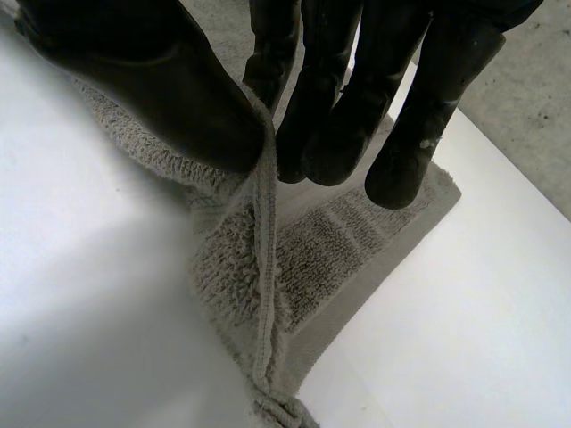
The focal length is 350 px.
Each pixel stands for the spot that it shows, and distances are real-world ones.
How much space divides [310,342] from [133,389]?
3.54 inches

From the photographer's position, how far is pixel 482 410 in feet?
0.719

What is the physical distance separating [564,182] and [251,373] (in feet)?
1.999

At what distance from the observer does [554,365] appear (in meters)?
0.290

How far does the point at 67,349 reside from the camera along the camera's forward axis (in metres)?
0.135

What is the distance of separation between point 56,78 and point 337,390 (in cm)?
24.0

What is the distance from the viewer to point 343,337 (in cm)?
20.1

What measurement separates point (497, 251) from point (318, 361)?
26.9 cm

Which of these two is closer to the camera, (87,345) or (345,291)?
(87,345)

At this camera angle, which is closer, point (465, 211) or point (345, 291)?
point (345, 291)

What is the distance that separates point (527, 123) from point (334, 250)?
50.8cm

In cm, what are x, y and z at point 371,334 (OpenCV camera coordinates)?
(5.4, 7.5, 21.2)

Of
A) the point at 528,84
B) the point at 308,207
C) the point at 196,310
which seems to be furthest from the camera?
the point at 528,84

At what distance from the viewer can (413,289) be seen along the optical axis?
0.835ft

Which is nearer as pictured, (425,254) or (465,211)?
(425,254)

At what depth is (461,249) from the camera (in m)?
0.323

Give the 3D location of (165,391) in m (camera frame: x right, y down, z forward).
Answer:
(-0.048, 0.074, 0.142)

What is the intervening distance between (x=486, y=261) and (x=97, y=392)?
1.091 ft

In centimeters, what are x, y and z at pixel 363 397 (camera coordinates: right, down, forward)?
(4.3, 9.9, 18.5)

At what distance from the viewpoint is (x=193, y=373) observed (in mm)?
150

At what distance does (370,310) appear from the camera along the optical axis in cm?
22.3

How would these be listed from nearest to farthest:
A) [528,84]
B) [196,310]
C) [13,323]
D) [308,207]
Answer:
[13,323], [196,310], [308,207], [528,84]

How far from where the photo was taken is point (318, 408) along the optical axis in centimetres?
17.0
